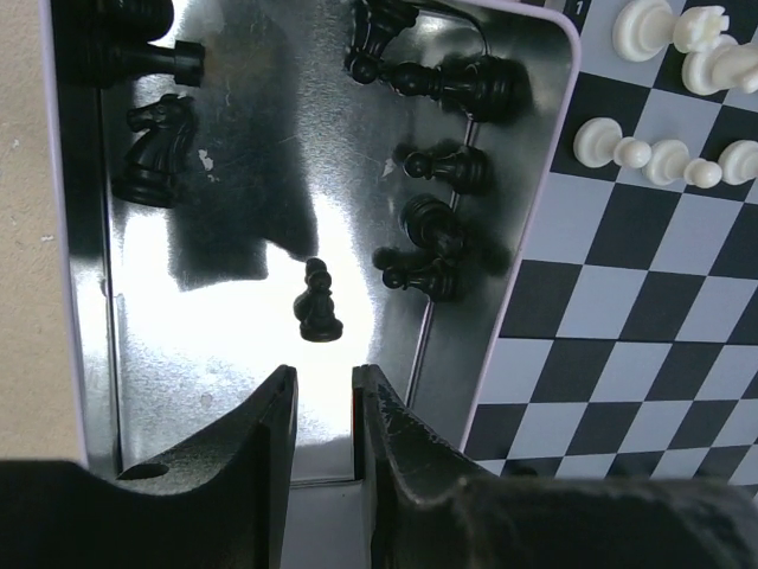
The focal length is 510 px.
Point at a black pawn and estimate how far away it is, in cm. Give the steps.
Pixel: (320, 328)
Edges: (305, 265), (324, 341)
Span in pixels = √((324 − 305)² + (341 − 265)²) = 78 px
True span ≈ 2.8 cm
Distance = focal length × true span / span in pixels = 510 × 2.8 / 78 = 18.3 cm
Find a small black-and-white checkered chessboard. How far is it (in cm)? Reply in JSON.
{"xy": [673, 368], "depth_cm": 23.0}
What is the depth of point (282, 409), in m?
0.110
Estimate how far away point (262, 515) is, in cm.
8.7
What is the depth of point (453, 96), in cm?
15.1
